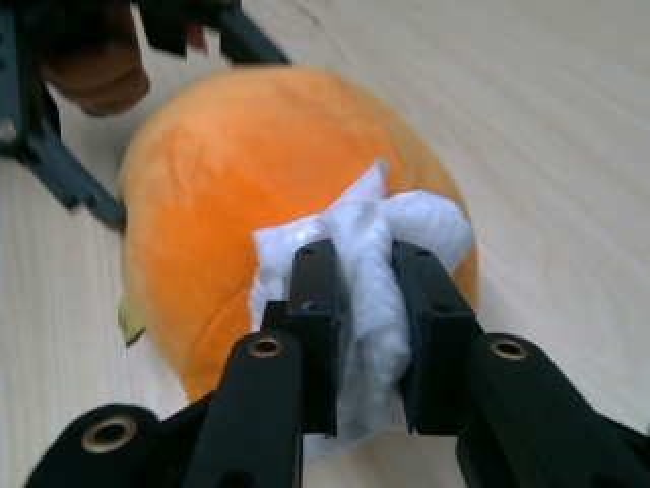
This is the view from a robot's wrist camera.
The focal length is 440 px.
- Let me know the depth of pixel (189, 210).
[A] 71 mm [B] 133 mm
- [B]
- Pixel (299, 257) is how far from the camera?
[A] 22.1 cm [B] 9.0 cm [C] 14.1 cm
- [B]
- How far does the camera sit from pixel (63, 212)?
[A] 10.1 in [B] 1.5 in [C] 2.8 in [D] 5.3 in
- [A]
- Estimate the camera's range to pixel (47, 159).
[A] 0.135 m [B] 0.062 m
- [A]
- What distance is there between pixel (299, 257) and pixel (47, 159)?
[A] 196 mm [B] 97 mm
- [B]
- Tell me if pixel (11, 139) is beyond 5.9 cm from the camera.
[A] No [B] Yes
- [B]
